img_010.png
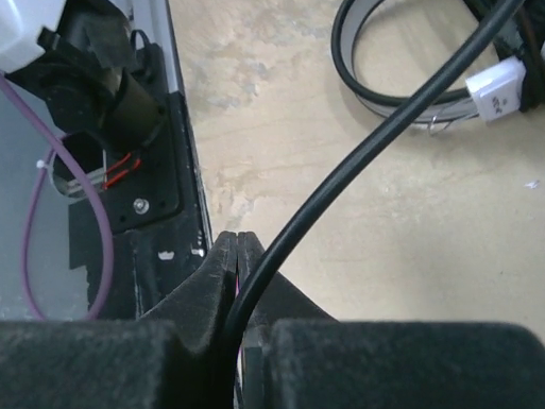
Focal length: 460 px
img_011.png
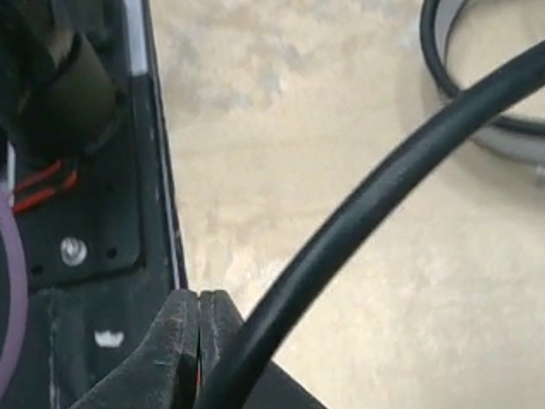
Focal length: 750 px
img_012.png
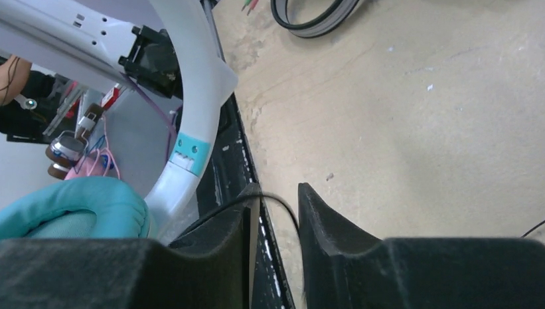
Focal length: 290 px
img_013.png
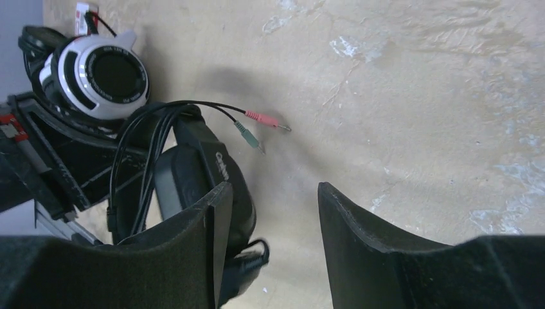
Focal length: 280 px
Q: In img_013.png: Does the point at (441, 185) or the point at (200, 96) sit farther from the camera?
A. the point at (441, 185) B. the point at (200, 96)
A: B
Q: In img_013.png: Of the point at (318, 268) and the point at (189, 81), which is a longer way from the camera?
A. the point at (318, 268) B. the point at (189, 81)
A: B
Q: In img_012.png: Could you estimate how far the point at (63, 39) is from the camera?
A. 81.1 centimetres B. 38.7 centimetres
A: B
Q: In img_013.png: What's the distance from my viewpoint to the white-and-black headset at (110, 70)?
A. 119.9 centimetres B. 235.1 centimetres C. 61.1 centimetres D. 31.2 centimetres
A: D
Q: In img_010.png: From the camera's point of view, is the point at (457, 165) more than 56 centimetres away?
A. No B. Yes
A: A
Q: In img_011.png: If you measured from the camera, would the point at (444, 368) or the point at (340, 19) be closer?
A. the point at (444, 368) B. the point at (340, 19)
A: A
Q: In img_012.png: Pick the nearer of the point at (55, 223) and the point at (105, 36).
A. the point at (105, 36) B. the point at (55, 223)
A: B
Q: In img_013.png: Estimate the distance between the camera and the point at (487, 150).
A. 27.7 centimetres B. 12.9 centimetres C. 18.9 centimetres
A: C
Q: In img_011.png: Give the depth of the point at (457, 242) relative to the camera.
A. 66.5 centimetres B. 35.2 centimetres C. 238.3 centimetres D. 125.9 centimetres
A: B
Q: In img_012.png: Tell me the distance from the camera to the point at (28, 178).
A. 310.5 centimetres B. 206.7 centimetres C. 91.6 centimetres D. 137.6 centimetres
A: B
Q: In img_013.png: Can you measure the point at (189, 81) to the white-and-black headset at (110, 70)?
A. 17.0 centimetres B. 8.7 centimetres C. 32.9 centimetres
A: B
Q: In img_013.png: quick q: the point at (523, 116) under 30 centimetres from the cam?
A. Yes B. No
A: A
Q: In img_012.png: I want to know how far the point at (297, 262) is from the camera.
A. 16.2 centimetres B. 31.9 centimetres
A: B
